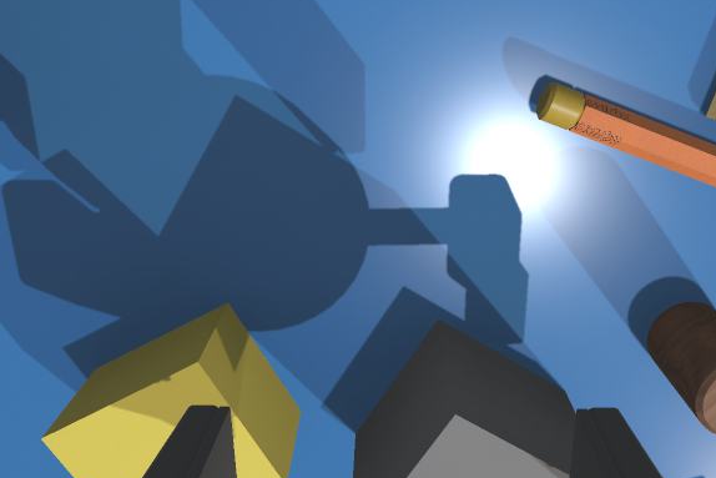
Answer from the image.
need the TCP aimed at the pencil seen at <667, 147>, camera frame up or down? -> up
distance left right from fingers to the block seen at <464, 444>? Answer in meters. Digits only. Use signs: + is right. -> 0.014
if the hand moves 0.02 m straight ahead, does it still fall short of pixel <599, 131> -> Yep.
